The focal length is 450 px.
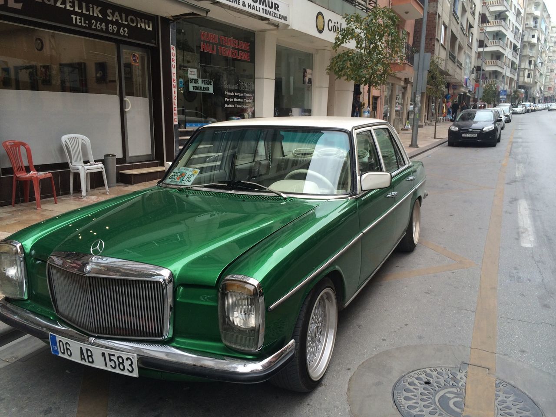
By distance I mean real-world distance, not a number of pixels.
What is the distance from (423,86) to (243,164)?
16445 millimetres

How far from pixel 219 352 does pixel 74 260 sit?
956 millimetres

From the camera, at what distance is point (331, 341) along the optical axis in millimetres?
3109

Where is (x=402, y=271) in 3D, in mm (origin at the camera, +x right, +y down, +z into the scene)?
(1367, 697, 4957)

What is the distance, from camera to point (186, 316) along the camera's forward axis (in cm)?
229

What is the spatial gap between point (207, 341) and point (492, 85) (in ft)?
216

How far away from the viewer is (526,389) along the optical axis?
9.30 ft

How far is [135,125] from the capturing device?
9.76m

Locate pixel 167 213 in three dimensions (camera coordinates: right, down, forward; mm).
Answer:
(-765, 35, 3111)

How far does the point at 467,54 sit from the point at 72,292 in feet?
194

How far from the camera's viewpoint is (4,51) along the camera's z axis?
709cm

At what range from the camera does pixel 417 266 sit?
5.12 meters

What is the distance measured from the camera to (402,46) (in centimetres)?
1280

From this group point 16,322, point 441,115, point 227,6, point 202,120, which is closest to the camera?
point 16,322

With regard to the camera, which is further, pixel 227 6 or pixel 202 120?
pixel 202 120

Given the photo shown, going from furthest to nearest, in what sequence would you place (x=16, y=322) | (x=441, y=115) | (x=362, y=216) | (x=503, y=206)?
(x=441, y=115) > (x=503, y=206) > (x=362, y=216) > (x=16, y=322)

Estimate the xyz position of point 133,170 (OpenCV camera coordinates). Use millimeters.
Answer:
(-3056, -793, 9484)

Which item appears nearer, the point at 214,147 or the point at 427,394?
the point at 427,394

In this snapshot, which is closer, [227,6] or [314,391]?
[314,391]

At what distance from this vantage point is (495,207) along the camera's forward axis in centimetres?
798

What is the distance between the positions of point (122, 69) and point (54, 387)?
303 inches

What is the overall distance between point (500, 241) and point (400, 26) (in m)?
23.2

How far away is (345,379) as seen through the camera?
2.97 m
